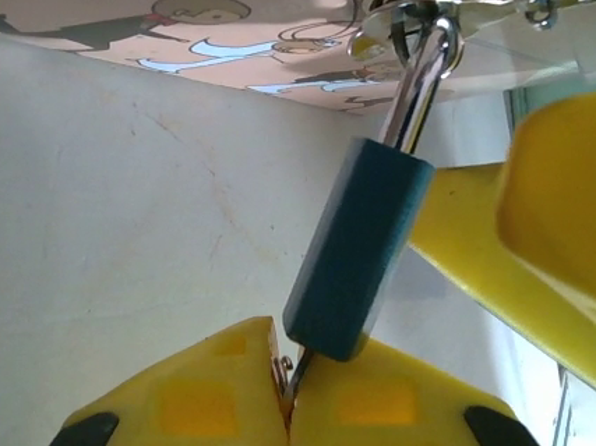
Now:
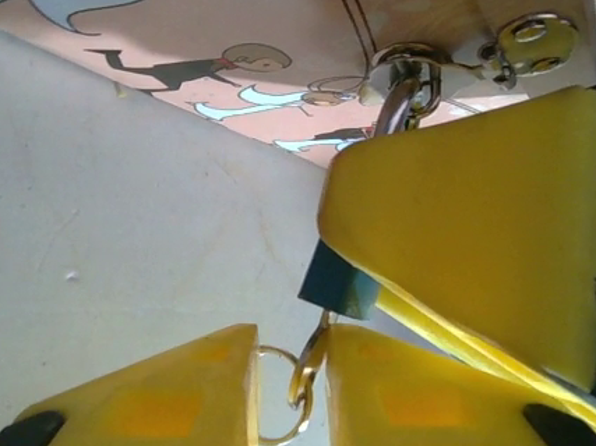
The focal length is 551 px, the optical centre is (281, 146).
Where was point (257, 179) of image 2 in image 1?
[209, 132]
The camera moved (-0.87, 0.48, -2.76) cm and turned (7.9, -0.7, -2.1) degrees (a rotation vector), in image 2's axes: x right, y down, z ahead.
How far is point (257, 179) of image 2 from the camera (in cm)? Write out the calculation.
Same point in image 1: (209, 132)
Lens distortion: small
Without the rotation = (209, 132) rotated by (-7.9, 0.7, 2.1) degrees = (215, 206)
Disparity in x = 215 - 257 = -42 px
Pixels from centre = 215 - 281 = -66 px
Depth = (focal length × move right - pixels from centre × move ahead) / disparity = (551 × (-0.87) - (-66) × (-2.76)) / (-42) = (-479.37 - 182.16) / (-42) = -661.53 / (-42) = 15.8 cm
